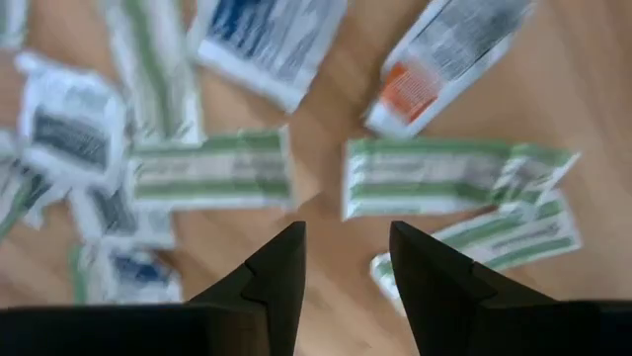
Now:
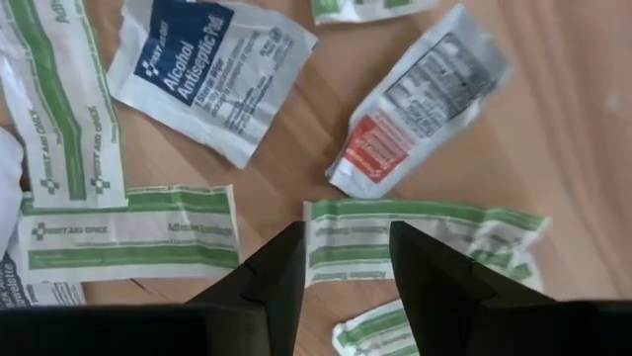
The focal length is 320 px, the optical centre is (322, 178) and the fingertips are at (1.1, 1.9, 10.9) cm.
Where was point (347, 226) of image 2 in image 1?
[382, 164]
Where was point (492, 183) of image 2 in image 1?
[518, 121]
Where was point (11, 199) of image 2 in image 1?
[121, 142]
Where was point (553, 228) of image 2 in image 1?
[582, 164]
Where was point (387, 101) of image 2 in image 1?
[416, 47]
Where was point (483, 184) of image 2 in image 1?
[509, 122]
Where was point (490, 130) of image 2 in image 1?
[515, 68]
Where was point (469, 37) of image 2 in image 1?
out of view
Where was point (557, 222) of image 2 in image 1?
[586, 157]
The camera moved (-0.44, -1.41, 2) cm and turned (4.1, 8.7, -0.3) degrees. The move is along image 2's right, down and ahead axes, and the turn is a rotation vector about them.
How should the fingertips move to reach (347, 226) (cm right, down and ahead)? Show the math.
Match in image 1: (382, 164)
Lens distortion: small
Without the rotation = (382, 164) rotated by (-4.1, -8.7, 0.3) degrees = (333, 187)
Parallax in y = 187 - 226 = -39 px
Pixels from centre = 187 - 178 = 9 px
Depth = (focal length * move down - pixels from centre * move ahead) / parallax = (320 * (-1.41) - 9 * 2) / (-39) = (-451.2 - 18) / (-39) = -469.2 / (-39) = 12.0 cm
Right of the camera = (x - centre x) * depth / focal length = (347 - 322) * 12.0 / 320 = 0.9 cm
Down from the camera = (y - centre y) * depth / focal length = (226 - 178) * 12.0 / 320 = 1.8 cm
From the fingertips = (right, down, depth) - fingertips = (0.9, 1.8, 12.0) - (1.1, 1.9, 10.9) = (-0.2, -0.1, 1.1) cm
Is that point where the fingertips would close? maybe
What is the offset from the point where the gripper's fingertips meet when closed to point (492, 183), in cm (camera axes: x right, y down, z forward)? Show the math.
Match in image 1: (518, 121)
Lens distortion: small
Without the rotation = (518, 121) rotated by (-4.1, -8.7, 0.3) degrees = (455, 149)
Parallax in x = 455 - 492 = -37 px
Pixels from centre = 455 - 322 = 133 px
Depth = (focal length * move right - pixels from centre * move ahead) / parallax = (320 * (-0.44) - 133 * 2) / (-37) = (-140.8 - 266) / (-37) = -406.8 / (-37) = 11.0 cm
Right of the camera = (x - centre x) * depth / focal length = (492 - 322) * 11.0 / 320 = 5.8 cm
Down from the camera = (y - centre y) * depth / focal length = (183 - 178) * 11.0 / 320 = 0.2 cm
From the fingertips = (right, down, depth) - fingertips = (5.8, 0.2, 11.0) - (1.1, 1.9, 10.9) = (4.7, -1.7, 0.1) cm
Is that point where the fingertips would close? maybe
